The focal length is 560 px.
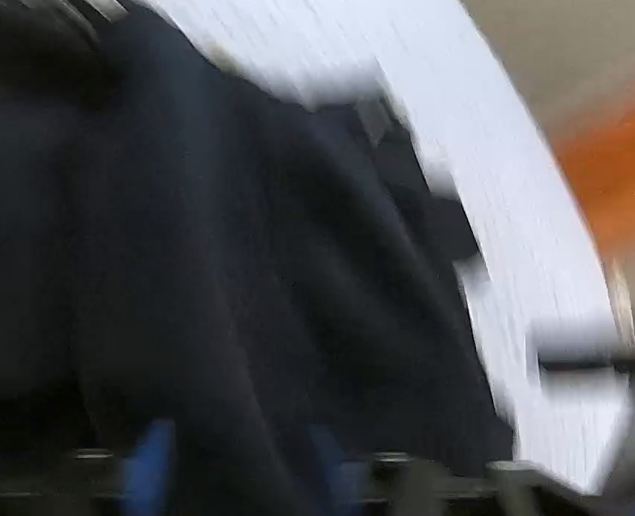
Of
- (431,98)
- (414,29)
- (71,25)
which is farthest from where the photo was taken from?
(414,29)

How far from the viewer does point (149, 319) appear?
15.1 cm

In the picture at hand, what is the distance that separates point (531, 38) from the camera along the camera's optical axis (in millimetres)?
1749

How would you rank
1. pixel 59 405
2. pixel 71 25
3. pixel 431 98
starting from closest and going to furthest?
pixel 59 405 → pixel 71 25 → pixel 431 98

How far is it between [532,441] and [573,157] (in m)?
1.432

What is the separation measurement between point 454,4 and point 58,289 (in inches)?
52.14

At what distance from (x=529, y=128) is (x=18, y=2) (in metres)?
1.159

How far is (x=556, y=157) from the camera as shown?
1.733m

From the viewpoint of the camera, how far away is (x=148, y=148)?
0.573 feet

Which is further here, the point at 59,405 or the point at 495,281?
the point at 495,281

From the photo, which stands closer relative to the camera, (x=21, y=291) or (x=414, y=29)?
(x=21, y=291)

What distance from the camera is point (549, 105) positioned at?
173.5 cm

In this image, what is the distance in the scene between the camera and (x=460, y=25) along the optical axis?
1.139 meters

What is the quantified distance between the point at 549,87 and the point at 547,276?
1.225m

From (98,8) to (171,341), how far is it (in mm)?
140

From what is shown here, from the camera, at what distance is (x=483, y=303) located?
21.70 inches

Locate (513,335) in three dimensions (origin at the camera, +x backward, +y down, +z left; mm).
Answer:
(-583, 82, -217)

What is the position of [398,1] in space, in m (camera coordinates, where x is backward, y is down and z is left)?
(-0.851, -0.425, -0.143)

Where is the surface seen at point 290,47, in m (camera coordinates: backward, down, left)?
(-0.486, -0.193, 0.021)

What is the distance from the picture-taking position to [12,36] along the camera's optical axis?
0.179 m

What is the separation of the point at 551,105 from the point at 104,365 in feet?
6.190

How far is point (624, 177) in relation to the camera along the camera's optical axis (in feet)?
5.254

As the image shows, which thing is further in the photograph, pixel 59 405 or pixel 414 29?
pixel 414 29
